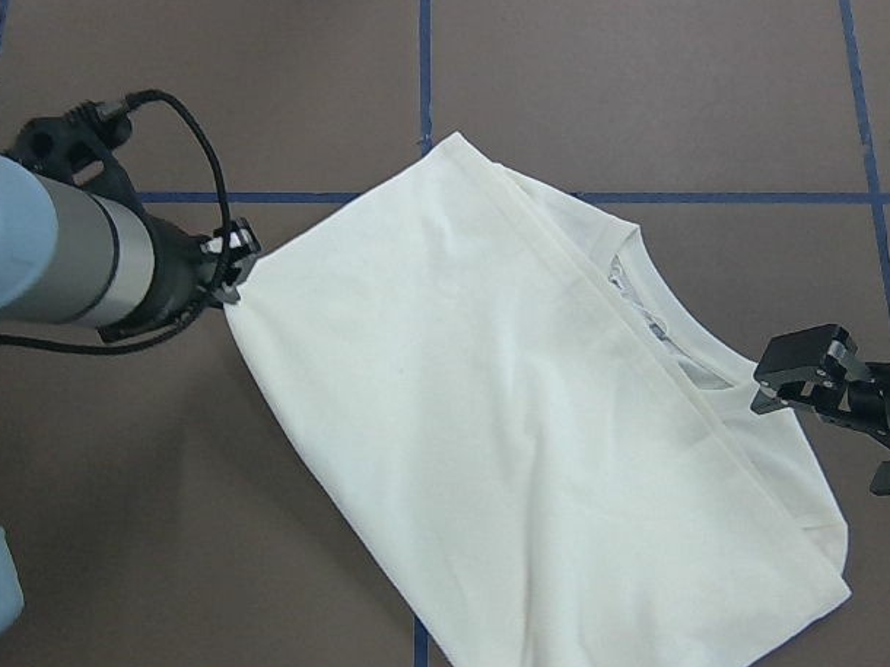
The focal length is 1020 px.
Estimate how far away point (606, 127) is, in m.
0.93
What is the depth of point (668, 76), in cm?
94.4
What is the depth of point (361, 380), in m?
0.80
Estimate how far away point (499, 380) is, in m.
0.83
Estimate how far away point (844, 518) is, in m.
0.79
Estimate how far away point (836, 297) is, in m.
0.87
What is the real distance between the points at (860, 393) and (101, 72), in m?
0.72
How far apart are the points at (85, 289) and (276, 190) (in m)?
0.39
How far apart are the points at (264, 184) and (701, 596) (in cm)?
49.8
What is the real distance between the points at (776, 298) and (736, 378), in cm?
8.4
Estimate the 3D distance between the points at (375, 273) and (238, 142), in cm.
19.7
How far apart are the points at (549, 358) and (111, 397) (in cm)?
35.8
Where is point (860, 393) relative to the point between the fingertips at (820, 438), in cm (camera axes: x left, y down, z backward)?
1.4, -3.5, 9.7
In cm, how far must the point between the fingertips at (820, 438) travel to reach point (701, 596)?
18.5
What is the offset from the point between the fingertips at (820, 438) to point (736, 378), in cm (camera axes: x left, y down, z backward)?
-0.4, -2.6, -20.2
